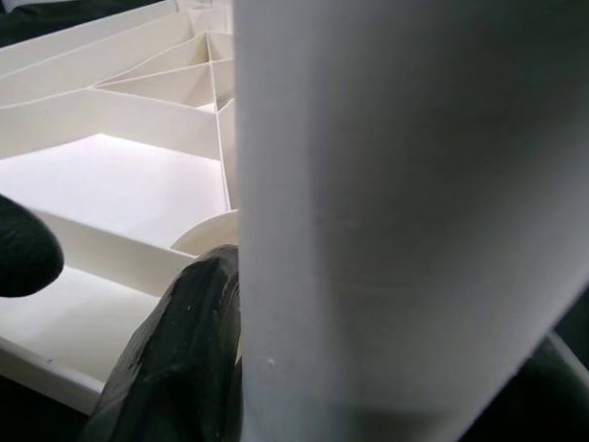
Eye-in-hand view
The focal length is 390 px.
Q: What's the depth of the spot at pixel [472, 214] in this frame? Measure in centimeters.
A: 7.1 centimeters
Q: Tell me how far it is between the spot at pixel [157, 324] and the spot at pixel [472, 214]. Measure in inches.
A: 2.3 inches
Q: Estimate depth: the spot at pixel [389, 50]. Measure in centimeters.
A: 6.8 centimeters
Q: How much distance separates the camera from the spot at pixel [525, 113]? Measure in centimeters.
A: 6.7 centimeters
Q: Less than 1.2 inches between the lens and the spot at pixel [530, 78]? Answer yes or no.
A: no
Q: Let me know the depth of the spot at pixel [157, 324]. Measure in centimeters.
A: 6.6 centimeters
